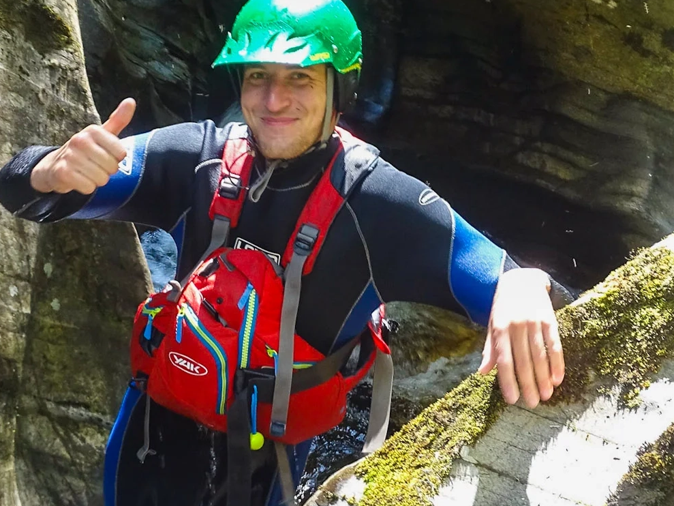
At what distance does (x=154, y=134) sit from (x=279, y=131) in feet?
2.01

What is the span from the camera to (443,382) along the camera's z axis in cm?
609

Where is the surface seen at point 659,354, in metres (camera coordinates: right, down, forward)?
(1.13, 0.35, 2.72)

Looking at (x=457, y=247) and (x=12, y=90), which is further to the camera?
(x=12, y=90)

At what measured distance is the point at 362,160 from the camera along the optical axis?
121 inches

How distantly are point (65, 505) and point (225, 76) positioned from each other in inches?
244

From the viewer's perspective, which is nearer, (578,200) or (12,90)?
(12,90)

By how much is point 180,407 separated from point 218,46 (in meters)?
7.28

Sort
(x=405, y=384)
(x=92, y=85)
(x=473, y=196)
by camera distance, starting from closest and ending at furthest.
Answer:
(x=405, y=384) < (x=92, y=85) < (x=473, y=196)

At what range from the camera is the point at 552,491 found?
107 inches

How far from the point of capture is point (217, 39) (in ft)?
31.7

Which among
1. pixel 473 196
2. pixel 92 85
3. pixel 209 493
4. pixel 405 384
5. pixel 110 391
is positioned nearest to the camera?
pixel 209 493

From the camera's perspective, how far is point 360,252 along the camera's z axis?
118 inches

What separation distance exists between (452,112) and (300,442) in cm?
668

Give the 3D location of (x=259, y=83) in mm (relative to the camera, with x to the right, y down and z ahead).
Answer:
(-301, -665, 3026)

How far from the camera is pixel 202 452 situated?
11.3 feet

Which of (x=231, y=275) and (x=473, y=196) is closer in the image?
(x=231, y=275)

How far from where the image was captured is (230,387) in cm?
300

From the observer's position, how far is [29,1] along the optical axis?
413 centimetres

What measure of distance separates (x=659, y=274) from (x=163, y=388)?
6.40ft

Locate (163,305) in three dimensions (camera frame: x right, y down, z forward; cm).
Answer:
(-66, 19, 313)

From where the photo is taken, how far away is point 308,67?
294cm

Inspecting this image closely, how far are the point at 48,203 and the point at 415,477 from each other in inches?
66.9
